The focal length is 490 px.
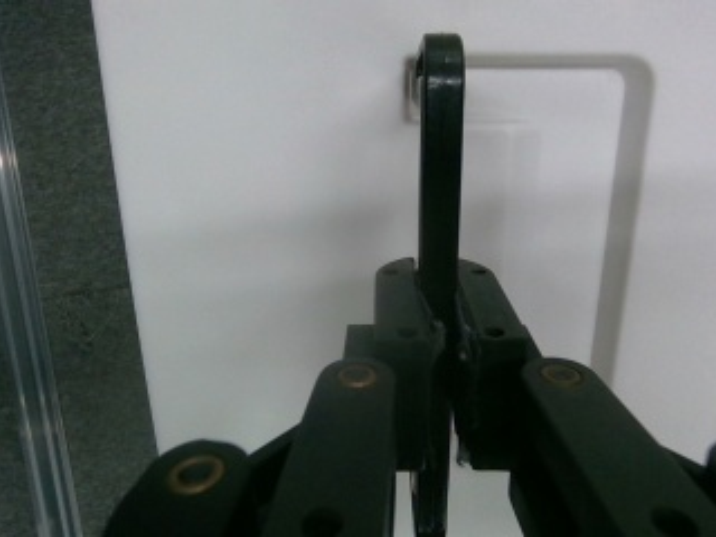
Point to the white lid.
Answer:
[271,224]

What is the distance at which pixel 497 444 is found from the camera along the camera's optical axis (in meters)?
0.080

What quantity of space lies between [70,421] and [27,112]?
62.0 centimetres

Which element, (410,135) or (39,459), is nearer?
(410,135)

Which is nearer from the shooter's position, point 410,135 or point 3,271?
point 410,135

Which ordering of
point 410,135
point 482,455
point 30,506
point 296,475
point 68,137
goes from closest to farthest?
1. point 296,475
2. point 482,455
3. point 410,135
4. point 68,137
5. point 30,506

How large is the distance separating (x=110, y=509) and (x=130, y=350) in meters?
0.368

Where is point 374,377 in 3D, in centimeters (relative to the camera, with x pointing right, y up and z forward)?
(0.3, -1.6, 7.2)

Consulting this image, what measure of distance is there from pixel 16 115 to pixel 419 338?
44.13 inches

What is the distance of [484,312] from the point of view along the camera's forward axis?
85mm

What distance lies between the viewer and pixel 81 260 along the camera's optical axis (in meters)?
0.981

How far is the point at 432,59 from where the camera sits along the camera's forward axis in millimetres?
84

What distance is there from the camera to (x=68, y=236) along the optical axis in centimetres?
97.4

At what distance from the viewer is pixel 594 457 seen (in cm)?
5.6

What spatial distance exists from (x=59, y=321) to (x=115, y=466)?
1.081ft

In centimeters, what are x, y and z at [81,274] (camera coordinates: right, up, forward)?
(-54.3, -1.1, 98.5)

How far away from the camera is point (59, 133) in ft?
3.093

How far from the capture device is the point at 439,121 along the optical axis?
3.36 inches
